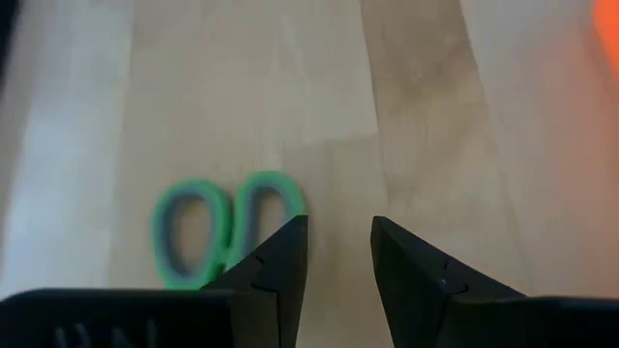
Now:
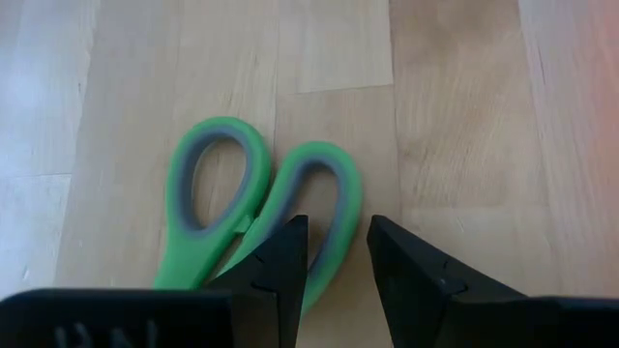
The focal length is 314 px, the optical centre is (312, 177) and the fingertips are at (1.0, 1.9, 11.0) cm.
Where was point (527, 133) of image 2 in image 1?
[493, 170]
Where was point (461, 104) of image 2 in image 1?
[436, 147]
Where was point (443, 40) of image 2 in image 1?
[418, 94]
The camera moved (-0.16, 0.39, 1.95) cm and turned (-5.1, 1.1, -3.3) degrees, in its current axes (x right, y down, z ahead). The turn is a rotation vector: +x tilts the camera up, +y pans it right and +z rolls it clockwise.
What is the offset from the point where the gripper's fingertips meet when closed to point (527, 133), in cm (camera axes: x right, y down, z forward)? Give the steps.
In image 1: (493, 170)
Lens distortion: small
With the camera's turn undone = (493, 170) rotated by (5.1, -1.1, 3.3) degrees = (487, 152)
Parallax in x = 487 - 527 = -40 px
Pixels from centre = 487 - 312 = 175 px
Depth = (focal length * move right - pixels from centre * move ahead) / parallax = (314 * (-0.16) - 175 * 1.95) / (-40) = (-50.24 - 341.25) / (-40) = -391.49 / (-40) = 9.8 cm
Right of the camera = (x - centre x) * depth / focal length = (527 - 312) * 9.8 / 314 = 6.7 cm
Down from the camera = (y - centre y) * depth / focal length = (133 - 177) * 9.8 / 314 = -1.4 cm
From the fingertips = (right, down, depth) - fingertips = (6.7, -1.4, 9.8) - (1.0, 1.9, 11.0) = (5.7, -3.3, -1.2) cm
Is that point where the fingertips would close? no
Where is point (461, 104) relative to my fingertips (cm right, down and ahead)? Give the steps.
In image 1: (436, 147)
Lens distortion: small
With the camera's turn undone = (436, 147) rotated by (5.1, -1.1, 3.3) degrees = (433, 126)
Parallax in x = 433 - 461 = -28 px
Pixels from centre = 433 - 312 = 121 px
Depth = (focal length * move right - pixels from centre * move ahead) / parallax = (314 * (-0.16) - 121 * 1.95) / (-28) = (-50.24 - 235.95) / (-28) = -286.19 / (-28) = 10.2 cm
Right of the camera = (x - centre x) * depth / focal length = (461 - 312) * 10.2 / 314 = 4.8 cm
Down from the camera = (y - centre y) * depth / focal length = (104 - 177) * 10.2 / 314 = -2.4 cm
From the fingertips = (right, down, depth) - fingertips = (4.8, -2.4, 10.2) - (1.0, 1.9, 11.0) = (3.8, -4.3, -0.8) cm
Is that point where the fingertips would close? no
